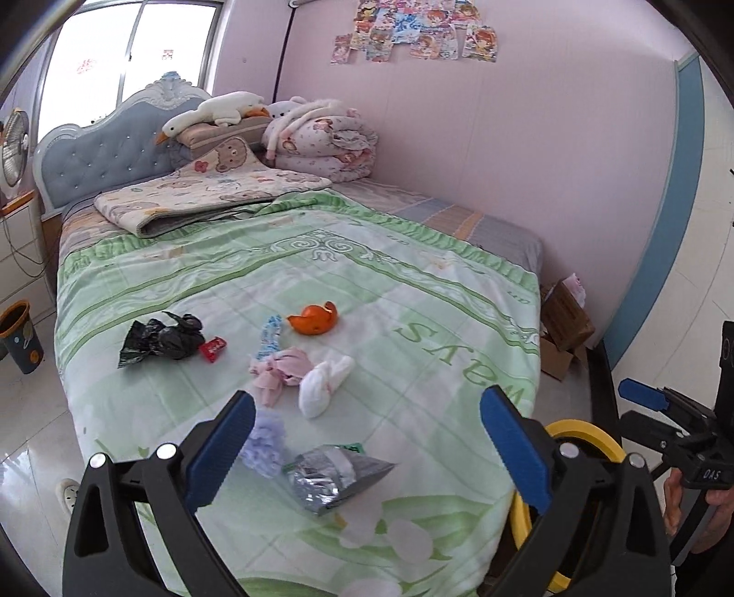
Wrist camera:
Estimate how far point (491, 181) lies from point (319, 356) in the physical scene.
61.1 in
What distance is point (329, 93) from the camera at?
66.0 in
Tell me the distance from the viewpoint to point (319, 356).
14.0 in
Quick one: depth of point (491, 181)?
55.5 in
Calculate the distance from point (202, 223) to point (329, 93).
68.6 in
